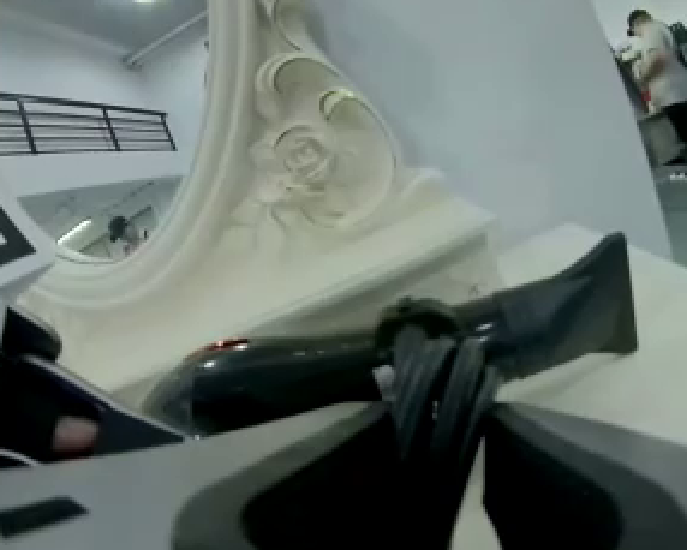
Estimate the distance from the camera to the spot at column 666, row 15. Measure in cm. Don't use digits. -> Two hundred thirty-six centimetres
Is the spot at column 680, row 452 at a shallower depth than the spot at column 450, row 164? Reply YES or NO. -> YES
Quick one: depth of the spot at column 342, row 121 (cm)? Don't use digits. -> Thirty-four centimetres
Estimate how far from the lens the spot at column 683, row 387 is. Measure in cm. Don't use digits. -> Thirteen centimetres
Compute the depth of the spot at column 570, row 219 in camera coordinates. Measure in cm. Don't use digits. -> Thirty-eight centimetres
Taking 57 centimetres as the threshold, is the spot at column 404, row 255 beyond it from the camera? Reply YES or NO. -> NO
